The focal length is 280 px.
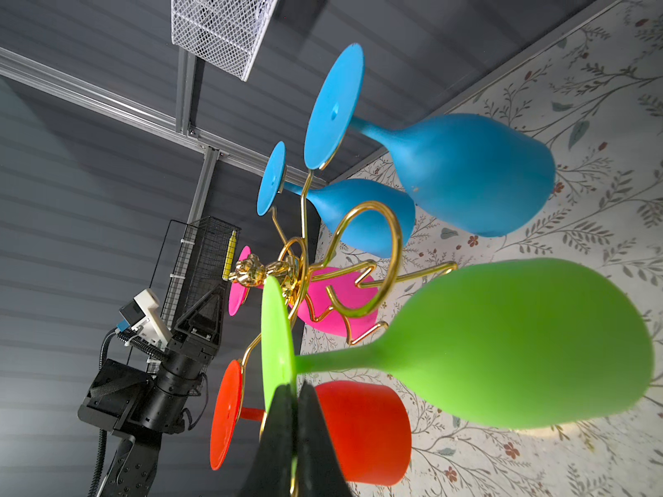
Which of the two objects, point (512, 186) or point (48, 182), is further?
point (48, 182)

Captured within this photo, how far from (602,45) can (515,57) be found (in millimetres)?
115

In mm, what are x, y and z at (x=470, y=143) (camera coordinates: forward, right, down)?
(199, 91, -66)

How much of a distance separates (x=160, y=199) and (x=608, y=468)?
88.0 cm

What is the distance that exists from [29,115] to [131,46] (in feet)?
1.108

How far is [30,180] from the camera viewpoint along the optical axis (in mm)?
568

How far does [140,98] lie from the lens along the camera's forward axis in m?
0.656

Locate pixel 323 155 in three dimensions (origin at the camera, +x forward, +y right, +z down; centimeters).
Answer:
(17.9, -0.6, -5.6)

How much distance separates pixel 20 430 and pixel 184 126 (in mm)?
735

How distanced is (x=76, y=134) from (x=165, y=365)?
636 millimetres

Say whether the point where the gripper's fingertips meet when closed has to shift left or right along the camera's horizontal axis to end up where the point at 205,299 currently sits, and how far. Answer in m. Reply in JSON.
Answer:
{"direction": "left", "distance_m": 0.170}

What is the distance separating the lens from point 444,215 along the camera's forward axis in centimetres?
22.8

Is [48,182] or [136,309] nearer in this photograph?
[136,309]

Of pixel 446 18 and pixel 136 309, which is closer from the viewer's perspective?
pixel 136 309

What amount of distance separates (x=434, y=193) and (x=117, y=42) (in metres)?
0.683

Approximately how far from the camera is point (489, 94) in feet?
1.529

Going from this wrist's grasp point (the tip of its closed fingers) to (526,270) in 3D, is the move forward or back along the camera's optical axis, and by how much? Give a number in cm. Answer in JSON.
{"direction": "forward", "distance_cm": 1.8}

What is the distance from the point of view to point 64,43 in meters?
0.517

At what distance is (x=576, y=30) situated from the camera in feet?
1.264

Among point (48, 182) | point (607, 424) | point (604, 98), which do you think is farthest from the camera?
point (48, 182)

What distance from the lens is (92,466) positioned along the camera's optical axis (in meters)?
0.574

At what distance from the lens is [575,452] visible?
291 millimetres

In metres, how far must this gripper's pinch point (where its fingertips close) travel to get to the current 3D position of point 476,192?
0.179

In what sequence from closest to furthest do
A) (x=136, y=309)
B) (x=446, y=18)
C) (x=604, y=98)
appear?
(x=604, y=98)
(x=136, y=309)
(x=446, y=18)

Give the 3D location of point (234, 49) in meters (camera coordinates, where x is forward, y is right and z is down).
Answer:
(0.346, -0.128, -0.242)

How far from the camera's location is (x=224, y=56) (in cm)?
36.0

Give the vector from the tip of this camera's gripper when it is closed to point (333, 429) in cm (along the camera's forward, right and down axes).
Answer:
(14.9, 1.1, 9.6)
